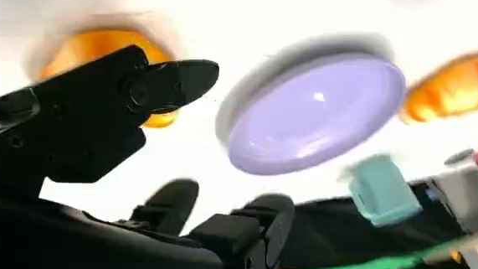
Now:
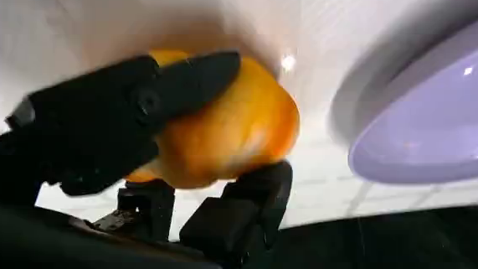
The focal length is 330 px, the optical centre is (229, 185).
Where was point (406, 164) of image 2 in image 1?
[263, 162]
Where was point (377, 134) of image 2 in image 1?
[241, 141]
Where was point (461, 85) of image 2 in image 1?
[278, 110]
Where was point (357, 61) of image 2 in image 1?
[221, 98]
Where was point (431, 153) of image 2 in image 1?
[277, 154]
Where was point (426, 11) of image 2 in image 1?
[248, 75]
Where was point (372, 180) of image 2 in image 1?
[244, 172]
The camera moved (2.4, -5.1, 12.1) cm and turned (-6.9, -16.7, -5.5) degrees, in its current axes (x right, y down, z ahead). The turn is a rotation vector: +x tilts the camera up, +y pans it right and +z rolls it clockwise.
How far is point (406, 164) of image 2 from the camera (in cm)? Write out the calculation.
Same point in image 1: (263, 162)
Lens distortion: small
With the camera's turn undone = (263, 162) rotated by (6.9, 16.7, 5.5) degrees = (372, 127)
Shift in y = 127 − 164 = -37 px
Pixels from centre = 127 − 185 = -58 px
Depth = (focal length × move down − pixels from centre × move ahead) / shift = (330 × (-5.1) − (-58) × 12.1) / (-37) = (-1683 − (-701.8)) / (-37) = -981.2 / (-37) = 26.5 cm
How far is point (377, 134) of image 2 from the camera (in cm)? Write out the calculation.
Same point in image 1: (241, 141)
Lens distortion: small
With the camera's turn undone = (241, 141) rotated by (6.9, 16.7, 5.5) degrees = (349, 102)
Shift in y = 102 − 134 = -32 px
Pixels from centre = 102 − 185 = -83 px
Depth = (focal length × move down − pixels from centre × move ahead) / shift = (330 × (-5.1) − (-83) × 12.1) / (-32) = (-1683 − (-1004.3)) / (-32) = -678.7 / (-32) = 21.2 cm
